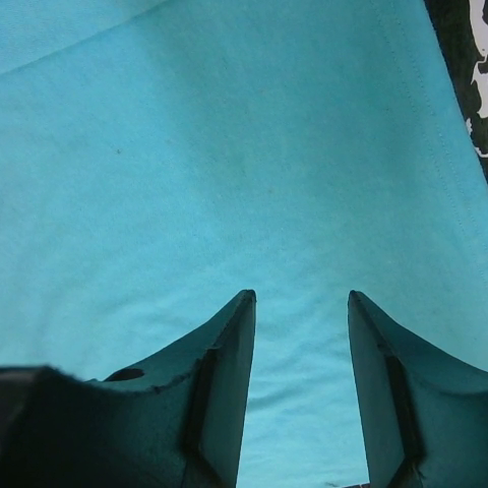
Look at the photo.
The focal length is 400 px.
<question>Determine whether the gripper is lined up with the turquoise cloth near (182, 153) to a tolerance of 3 centimeters.</question>
<answer>no</answer>
<question>Moving forward 3.4 centimeters along where it's aimed, does the hand stay short of the turquoise cloth?</question>
<answer>yes</answer>
